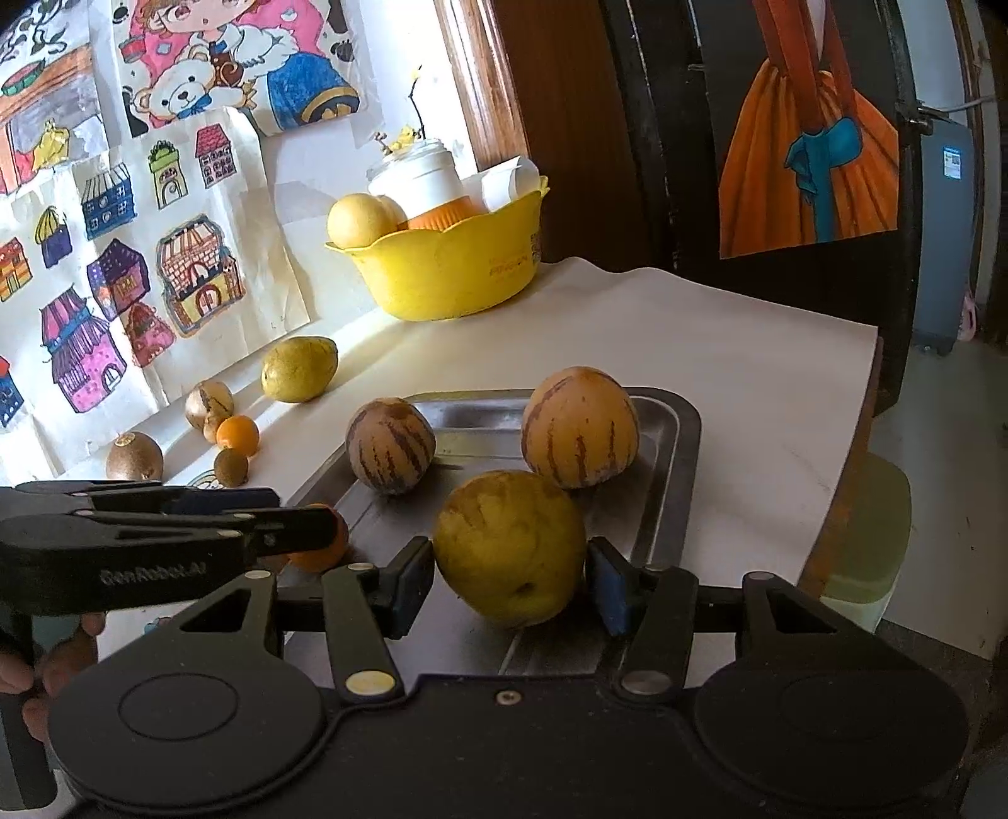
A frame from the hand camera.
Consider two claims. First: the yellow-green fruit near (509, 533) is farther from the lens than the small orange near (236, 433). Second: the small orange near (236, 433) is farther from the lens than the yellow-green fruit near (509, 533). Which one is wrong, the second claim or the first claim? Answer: the first claim
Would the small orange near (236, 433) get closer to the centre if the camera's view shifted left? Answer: yes
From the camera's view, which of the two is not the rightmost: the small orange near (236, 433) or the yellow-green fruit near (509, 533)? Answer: the small orange
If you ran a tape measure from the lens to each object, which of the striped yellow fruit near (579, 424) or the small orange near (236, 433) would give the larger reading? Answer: the small orange
